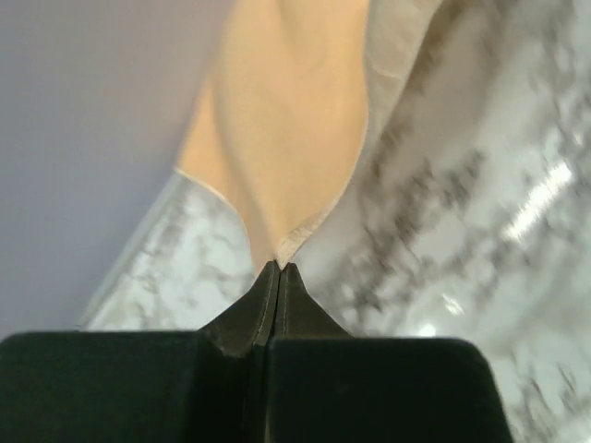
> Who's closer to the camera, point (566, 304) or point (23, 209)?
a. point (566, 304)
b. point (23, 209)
a. point (566, 304)
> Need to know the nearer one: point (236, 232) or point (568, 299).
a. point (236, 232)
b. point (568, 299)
b. point (568, 299)
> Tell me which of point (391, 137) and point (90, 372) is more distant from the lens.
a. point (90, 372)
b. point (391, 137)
b. point (391, 137)
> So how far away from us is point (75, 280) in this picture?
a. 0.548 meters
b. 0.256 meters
a. 0.548 meters
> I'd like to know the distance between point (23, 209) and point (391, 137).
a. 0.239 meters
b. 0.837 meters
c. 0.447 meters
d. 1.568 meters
c. 0.447 meters
